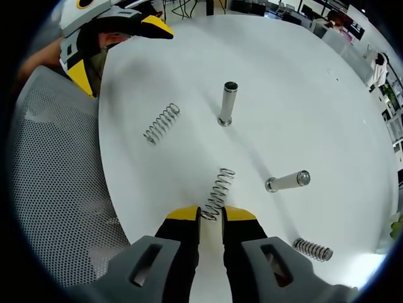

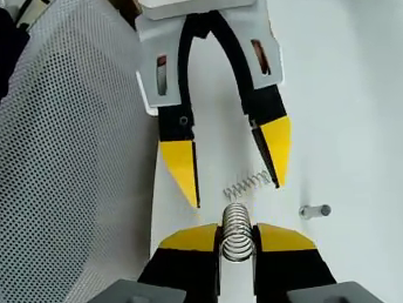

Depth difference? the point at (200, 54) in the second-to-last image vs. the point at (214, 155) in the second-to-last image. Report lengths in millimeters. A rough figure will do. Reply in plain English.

Just about 68 mm.

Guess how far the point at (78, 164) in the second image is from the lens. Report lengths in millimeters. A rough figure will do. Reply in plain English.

Depth: 235 mm.

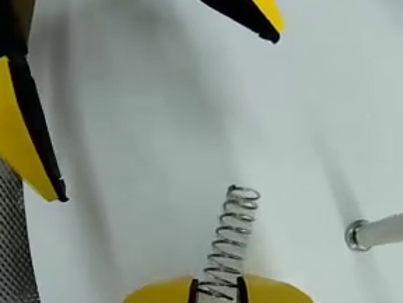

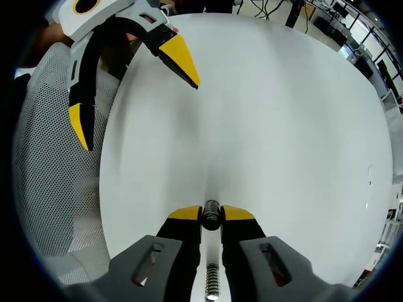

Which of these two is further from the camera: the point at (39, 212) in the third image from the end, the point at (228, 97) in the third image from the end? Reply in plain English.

The point at (228, 97) in the third image from the end, by depth.

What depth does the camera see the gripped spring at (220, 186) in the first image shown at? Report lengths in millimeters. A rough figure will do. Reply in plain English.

Somewhere near 131 mm.

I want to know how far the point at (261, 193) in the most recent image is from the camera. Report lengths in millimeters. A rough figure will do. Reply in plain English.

Estimated at 145 mm.

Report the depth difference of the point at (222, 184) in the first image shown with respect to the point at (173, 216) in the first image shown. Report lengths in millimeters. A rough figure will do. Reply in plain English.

The point at (222, 184) in the first image shown is 44 mm farther back.

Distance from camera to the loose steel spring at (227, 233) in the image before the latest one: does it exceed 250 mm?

No

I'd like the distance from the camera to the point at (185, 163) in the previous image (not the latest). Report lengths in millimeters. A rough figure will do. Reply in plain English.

I'd estimate 150 mm.

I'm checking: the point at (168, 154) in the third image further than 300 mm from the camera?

No

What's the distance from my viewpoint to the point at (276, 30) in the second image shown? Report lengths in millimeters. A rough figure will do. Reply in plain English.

About 332 mm.

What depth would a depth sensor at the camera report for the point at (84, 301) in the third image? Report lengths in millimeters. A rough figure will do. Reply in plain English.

The point at (84, 301) in the third image sits about 127 mm away.

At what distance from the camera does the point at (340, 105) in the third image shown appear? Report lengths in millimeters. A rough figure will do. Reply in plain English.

Around 159 mm.

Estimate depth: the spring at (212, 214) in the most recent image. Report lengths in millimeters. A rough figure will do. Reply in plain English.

The camera is 96 mm from the spring at (212, 214) in the most recent image.

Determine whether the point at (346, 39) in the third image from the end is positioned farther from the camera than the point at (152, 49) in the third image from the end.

Yes

